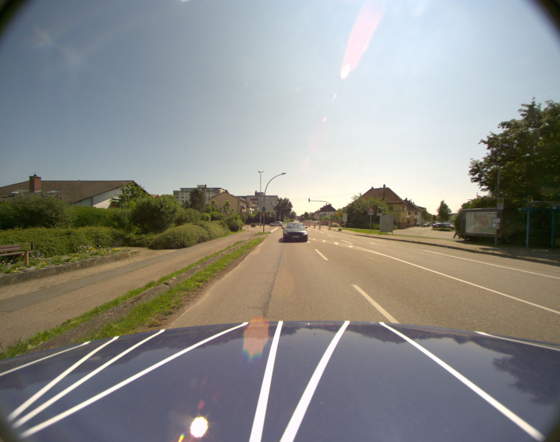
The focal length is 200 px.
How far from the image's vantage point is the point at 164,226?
1565cm

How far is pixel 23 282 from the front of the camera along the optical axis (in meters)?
5.68

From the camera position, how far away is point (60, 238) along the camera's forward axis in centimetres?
1063

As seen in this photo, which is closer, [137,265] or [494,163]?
[137,265]

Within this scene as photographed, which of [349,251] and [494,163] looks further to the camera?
[494,163]

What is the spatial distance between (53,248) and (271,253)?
1091 cm

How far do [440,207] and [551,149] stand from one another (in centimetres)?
3848

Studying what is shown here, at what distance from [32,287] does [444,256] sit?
16.1m

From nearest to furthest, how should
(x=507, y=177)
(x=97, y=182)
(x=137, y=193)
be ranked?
(x=507, y=177), (x=137, y=193), (x=97, y=182)

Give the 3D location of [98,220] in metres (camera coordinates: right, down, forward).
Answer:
(-15.85, -0.21, 17.07)

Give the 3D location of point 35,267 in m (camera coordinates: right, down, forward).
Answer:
(-8.45, 1.51, 6.76)

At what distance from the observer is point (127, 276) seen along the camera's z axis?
6.80 m

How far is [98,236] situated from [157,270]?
27.2ft

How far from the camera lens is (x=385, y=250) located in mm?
11484

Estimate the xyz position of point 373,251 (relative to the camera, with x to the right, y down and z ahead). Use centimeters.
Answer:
(509, 156, 1083)

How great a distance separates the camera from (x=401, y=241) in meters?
17.1

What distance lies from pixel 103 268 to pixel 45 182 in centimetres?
3336

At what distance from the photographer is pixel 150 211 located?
1470cm

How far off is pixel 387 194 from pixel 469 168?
4358 cm

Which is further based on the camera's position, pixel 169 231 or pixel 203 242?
pixel 203 242

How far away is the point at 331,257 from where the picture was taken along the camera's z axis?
8.74m

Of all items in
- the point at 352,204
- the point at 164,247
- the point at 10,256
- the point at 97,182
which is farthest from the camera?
the point at 352,204

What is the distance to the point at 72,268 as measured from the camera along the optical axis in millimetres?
6959
